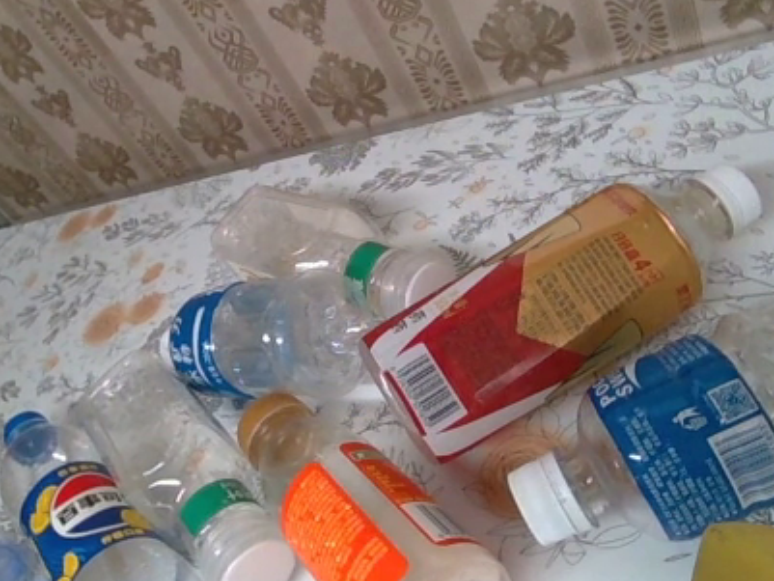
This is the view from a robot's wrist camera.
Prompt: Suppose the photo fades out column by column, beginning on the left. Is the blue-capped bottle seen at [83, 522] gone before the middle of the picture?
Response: yes

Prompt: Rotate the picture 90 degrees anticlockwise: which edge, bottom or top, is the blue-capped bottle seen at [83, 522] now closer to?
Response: bottom

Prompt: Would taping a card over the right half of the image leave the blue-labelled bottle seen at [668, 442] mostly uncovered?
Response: no

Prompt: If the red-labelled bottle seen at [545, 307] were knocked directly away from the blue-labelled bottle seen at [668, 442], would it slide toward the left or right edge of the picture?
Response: left

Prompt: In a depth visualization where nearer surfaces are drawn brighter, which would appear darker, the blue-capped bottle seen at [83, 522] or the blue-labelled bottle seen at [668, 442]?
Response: the blue-capped bottle

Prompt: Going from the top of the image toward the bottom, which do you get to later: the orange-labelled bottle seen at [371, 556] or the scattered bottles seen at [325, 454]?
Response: the orange-labelled bottle

